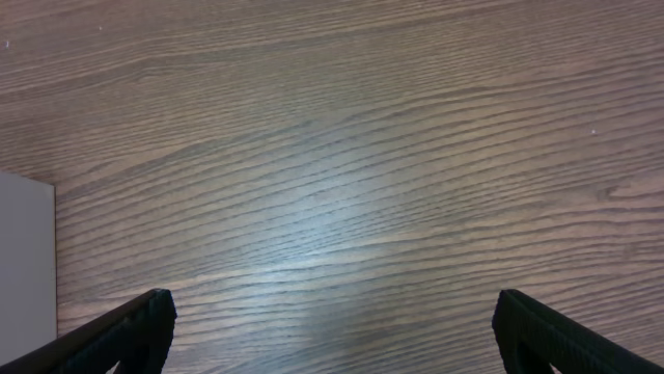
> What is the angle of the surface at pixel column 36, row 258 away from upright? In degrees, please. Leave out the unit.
2
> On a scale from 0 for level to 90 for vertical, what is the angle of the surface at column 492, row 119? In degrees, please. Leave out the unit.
0
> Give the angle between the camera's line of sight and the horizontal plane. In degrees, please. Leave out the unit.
76
